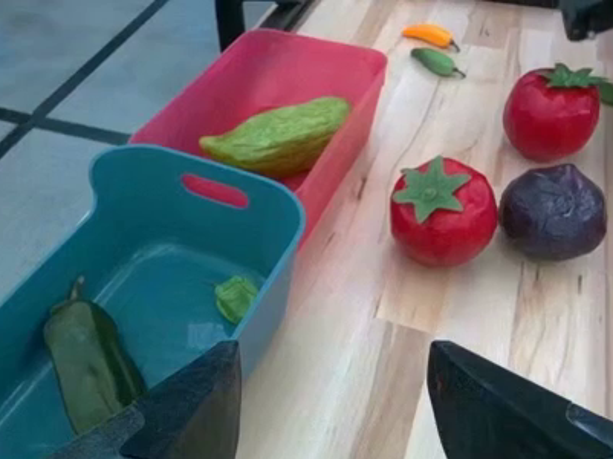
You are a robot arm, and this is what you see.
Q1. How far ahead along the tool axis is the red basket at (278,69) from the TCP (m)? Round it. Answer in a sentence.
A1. Looking down the gripper's axis, the fingertips are behind the red basket at (278,69) by 0.37 m.

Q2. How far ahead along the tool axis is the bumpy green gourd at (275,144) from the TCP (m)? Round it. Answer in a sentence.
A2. Looking down the gripper's axis, the fingertips are behind the bumpy green gourd at (275,144) by 0.28 m.

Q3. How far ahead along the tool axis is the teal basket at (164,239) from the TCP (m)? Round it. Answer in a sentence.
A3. Looking down the gripper's axis, the fingertips are behind the teal basket at (164,239) by 0.24 m.

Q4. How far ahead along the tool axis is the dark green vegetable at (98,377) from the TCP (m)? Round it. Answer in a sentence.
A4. Looking down the gripper's axis, the fingertips are behind the dark green vegetable at (98,377) by 0.13 m.

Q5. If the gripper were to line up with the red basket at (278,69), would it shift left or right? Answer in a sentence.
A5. In this image, the red basket at (278,69) sits on the gripper's left.

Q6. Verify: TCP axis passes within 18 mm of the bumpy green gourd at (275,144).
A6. No

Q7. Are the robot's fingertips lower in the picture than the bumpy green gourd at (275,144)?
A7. Yes.

